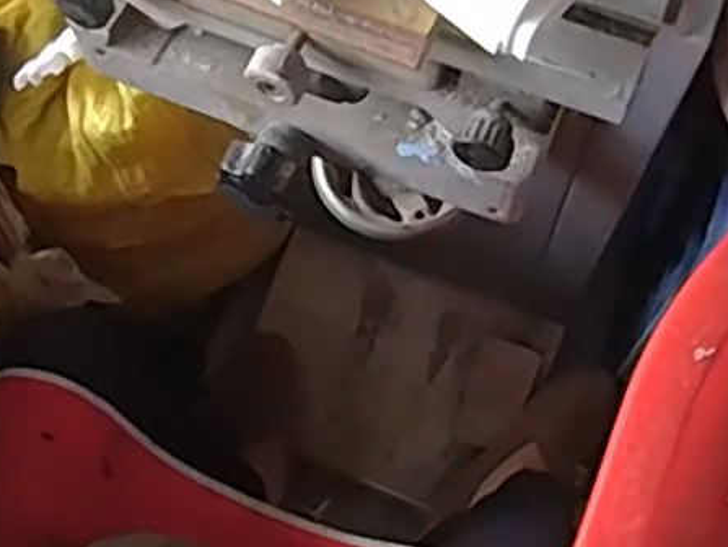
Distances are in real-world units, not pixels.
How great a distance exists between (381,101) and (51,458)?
0.351 metres

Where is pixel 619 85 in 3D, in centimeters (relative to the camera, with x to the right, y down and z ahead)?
(8.3, -6.1, 31.3)

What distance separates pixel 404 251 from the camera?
110.8cm

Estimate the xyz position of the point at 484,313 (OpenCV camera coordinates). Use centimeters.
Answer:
(13.3, 4.3, 107.8)

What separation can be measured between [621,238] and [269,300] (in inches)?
16.66

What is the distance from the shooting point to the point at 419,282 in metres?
1.104

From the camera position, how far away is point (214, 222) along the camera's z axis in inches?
40.10

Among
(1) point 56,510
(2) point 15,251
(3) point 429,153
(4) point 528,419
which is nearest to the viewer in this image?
(3) point 429,153

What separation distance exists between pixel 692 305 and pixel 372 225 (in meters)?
0.210

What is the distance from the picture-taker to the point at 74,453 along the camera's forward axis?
627 millimetres

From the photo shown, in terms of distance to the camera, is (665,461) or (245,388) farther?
(245,388)

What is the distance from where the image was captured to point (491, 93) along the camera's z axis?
343 mm

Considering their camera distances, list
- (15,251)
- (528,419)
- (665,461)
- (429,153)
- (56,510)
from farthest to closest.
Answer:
(528,419) → (15,251) → (56,510) → (665,461) → (429,153)

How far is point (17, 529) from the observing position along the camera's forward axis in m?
0.574

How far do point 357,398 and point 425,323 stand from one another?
11.1 centimetres

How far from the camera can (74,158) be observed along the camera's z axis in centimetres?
80.7

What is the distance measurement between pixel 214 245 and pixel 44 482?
19.05 inches

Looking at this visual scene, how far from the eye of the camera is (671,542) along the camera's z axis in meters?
0.652

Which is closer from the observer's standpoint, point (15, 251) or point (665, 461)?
point (665, 461)

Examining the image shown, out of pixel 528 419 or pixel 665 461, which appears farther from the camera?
pixel 528 419

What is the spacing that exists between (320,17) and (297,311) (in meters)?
0.804

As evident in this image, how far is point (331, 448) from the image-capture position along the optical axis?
42.41 inches

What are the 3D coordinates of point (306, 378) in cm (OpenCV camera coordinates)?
(-6.2, 11.5, 109.6)
